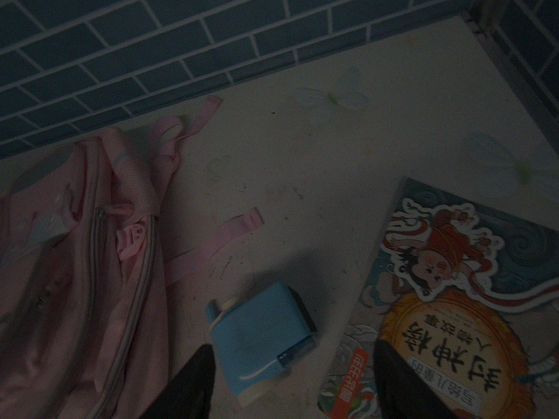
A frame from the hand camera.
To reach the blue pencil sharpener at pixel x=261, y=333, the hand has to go left.
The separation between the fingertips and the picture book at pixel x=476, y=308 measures 21.2 cm.
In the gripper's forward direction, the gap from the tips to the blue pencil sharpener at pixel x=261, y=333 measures 7.3 cm.
